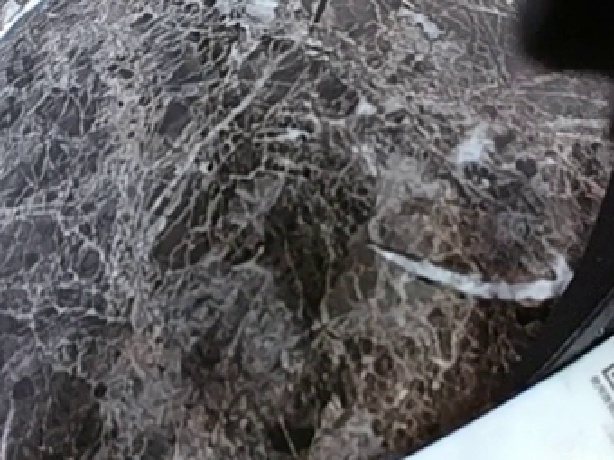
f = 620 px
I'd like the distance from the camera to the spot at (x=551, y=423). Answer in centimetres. Depth: 10.5 cm.
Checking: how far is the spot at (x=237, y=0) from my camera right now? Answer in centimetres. Approximately 18.8 cm.
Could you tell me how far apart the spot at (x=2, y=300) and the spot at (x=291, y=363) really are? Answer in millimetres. Around 77 mm, point to point.
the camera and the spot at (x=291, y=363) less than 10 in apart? Yes
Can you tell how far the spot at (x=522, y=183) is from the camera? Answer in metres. Looks like 0.151 m.
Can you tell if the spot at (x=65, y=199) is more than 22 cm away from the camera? No
